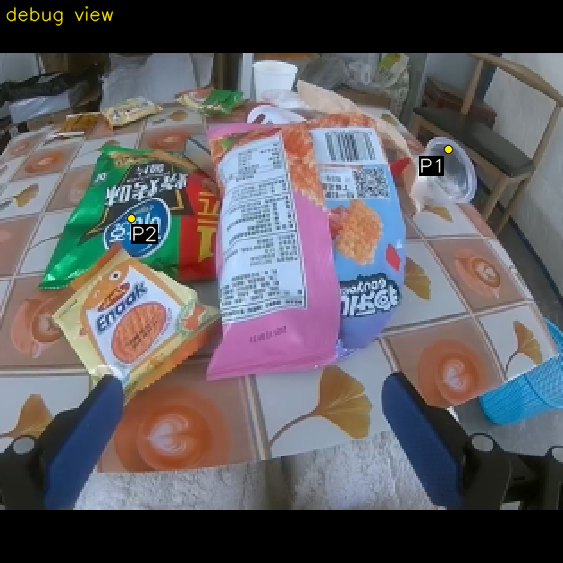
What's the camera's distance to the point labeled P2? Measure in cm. around 23.2 cm
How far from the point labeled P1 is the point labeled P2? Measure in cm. around 34.5 cm
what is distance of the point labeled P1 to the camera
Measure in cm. around 32.4 cm
